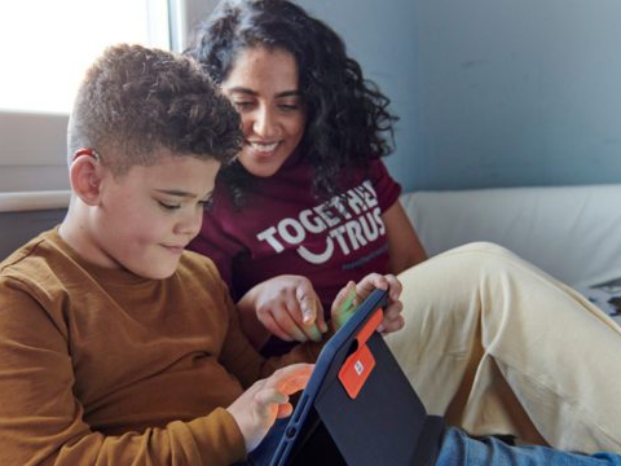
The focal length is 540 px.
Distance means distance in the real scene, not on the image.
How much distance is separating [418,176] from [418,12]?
538 mm

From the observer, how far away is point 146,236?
56cm

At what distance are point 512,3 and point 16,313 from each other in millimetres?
1639

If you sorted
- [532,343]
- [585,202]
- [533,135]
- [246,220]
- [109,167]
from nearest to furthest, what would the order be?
[109,167] < [532,343] < [246,220] < [585,202] < [533,135]

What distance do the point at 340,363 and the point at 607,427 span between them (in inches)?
14.0

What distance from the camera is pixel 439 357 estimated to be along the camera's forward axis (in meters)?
0.74

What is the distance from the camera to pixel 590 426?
2.10ft

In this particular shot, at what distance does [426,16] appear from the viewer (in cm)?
179

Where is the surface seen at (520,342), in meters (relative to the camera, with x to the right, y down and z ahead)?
(0.26, 0.13, 0.68)

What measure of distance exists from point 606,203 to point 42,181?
126cm

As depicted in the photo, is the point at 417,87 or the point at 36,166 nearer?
the point at 36,166

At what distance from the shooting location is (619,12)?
1.49 meters

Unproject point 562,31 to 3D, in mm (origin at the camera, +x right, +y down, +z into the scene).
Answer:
(705, -566, 1565)

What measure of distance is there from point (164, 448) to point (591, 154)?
1505 millimetres

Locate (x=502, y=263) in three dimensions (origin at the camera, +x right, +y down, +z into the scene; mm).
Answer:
(254, 40, 734)

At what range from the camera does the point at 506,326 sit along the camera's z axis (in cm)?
69

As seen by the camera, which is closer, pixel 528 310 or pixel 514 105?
pixel 528 310

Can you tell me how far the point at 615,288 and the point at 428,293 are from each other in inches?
28.1

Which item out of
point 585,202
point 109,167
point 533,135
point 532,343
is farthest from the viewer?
point 533,135

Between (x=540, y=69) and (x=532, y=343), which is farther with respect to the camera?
(x=540, y=69)

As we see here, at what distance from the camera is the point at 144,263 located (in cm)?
58

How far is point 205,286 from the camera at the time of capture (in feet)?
2.35

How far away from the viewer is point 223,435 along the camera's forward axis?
0.50 metres
